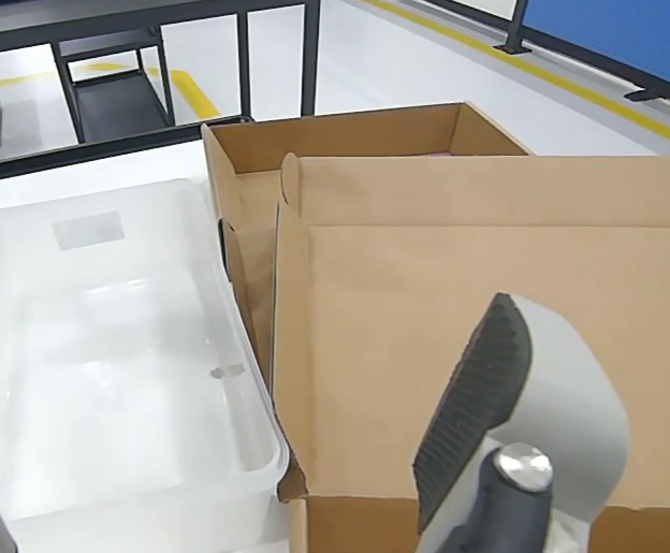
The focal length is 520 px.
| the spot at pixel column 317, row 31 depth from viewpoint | 80.8 cm |
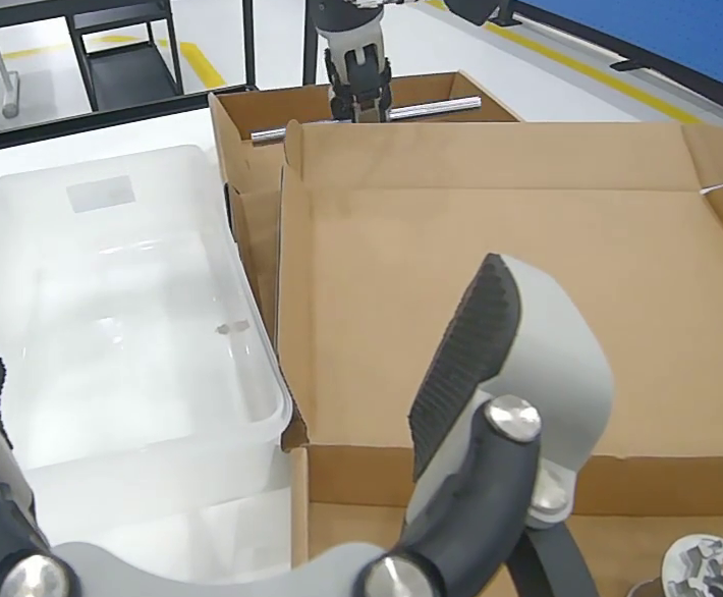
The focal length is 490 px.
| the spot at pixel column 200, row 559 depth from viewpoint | 29.3 cm |
